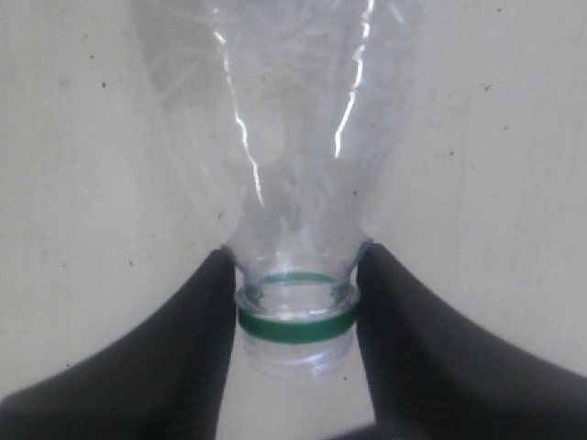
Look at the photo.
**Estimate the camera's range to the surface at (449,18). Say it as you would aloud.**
five inches

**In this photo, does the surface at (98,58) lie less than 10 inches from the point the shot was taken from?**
yes

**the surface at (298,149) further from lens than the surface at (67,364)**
no

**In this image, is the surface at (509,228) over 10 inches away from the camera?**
no

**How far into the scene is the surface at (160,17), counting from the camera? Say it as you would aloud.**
five inches

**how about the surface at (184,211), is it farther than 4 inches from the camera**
yes

